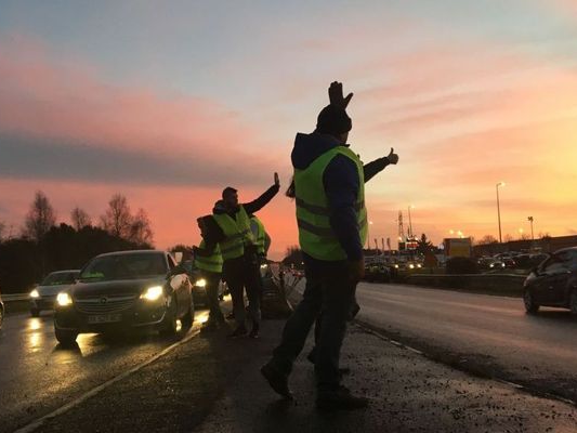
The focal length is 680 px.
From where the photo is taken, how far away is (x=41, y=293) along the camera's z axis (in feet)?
77.7

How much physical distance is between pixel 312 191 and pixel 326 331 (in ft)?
3.58

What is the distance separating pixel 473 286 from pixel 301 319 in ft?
92.9

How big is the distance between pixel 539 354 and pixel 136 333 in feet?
21.0

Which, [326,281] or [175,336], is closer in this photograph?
[326,281]

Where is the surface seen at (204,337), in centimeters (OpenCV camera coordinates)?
(-133, 189, 1061)

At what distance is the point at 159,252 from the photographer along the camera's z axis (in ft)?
43.7

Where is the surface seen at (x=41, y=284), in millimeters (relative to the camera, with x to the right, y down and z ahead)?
(-9086, 2491, 24763)

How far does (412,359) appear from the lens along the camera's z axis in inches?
296

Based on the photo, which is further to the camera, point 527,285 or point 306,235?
point 527,285

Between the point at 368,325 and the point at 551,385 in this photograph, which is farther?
the point at 368,325

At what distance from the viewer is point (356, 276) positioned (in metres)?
4.98

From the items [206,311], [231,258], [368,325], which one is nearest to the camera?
[231,258]

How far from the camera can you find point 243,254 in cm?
1025

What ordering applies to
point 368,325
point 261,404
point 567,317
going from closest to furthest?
point 261,404
point 368,325
point 567,317

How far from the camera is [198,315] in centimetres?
1844

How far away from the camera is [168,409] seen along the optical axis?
16.8 ft

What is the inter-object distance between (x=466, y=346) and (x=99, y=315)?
5.78 meters

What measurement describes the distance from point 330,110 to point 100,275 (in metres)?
7.85

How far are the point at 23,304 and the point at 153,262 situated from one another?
26.8m

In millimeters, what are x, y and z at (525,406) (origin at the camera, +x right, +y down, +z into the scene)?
(1740, 1395, 5015)

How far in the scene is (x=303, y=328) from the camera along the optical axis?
5.33 metres

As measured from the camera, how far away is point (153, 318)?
1123cm
